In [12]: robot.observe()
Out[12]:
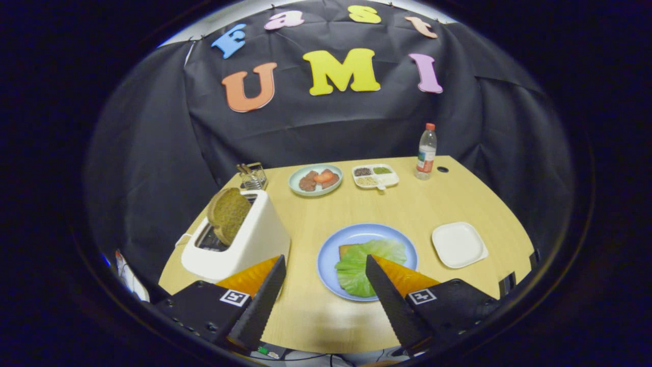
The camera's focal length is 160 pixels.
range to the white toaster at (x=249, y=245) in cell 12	0.20 m.
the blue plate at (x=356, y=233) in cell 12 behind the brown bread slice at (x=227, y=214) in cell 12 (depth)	0.16 m.
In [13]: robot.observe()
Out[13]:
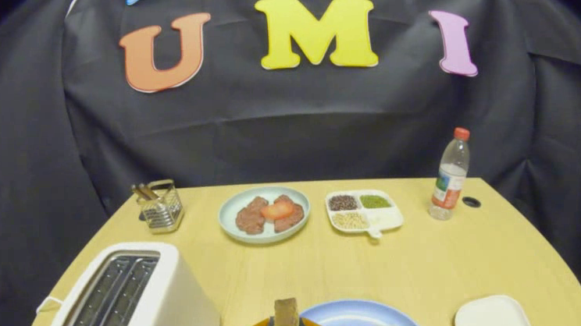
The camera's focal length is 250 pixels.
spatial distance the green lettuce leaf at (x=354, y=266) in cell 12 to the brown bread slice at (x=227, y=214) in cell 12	0.26 m.
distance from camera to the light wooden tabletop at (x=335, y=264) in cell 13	0.40 m.
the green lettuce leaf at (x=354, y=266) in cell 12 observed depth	0.29 m.
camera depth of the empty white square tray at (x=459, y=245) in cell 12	0.29 m.
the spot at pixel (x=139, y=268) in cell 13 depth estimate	0.20 m.
